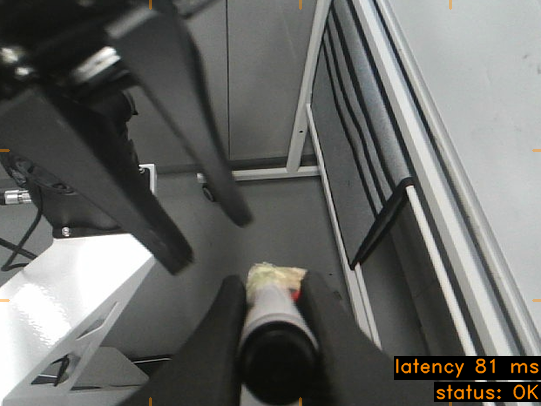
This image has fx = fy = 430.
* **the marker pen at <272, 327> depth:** 8.0 cm
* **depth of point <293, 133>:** 116.4 cm
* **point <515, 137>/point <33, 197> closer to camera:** Point <515, 137>
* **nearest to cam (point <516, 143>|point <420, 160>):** Point <516, 143>
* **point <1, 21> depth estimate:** 11.7 cm
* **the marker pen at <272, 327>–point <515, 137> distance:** 32.2 cm
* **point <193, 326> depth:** 112.5 cm
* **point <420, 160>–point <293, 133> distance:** 71.8 cm
